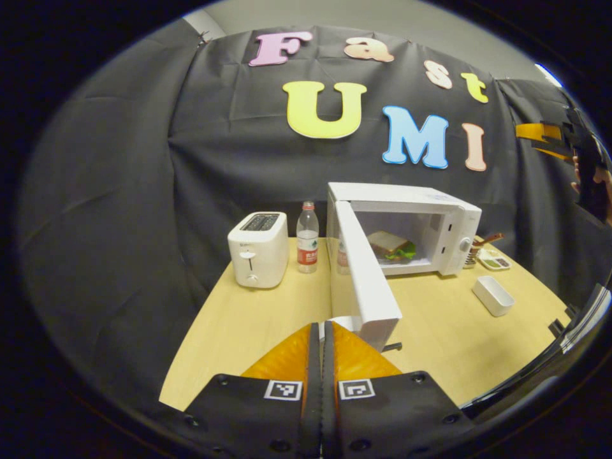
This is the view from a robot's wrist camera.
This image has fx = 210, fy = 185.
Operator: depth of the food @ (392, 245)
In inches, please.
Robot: About 24.5 inches.
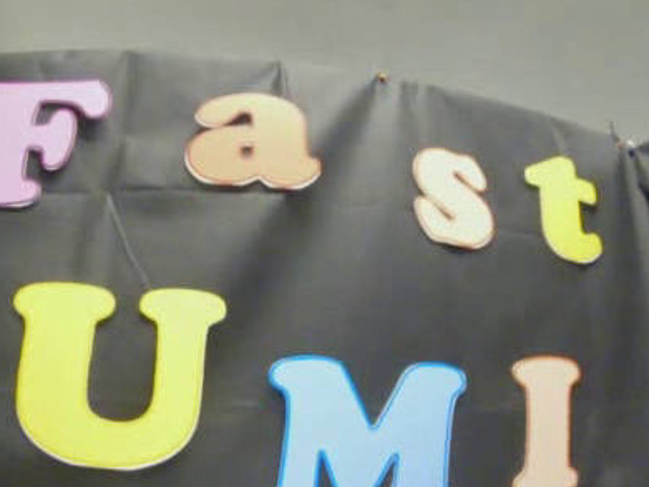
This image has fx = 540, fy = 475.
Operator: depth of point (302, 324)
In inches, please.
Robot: About 35.2 inches.
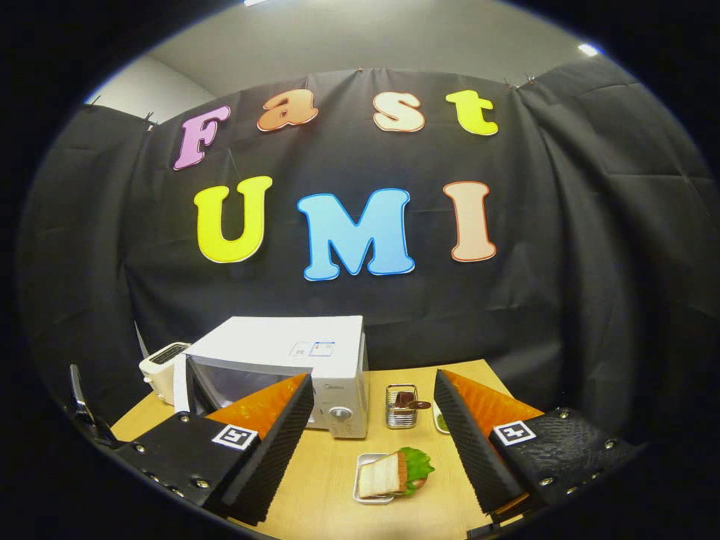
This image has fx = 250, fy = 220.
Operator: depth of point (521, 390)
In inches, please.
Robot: About 26.8 inches.
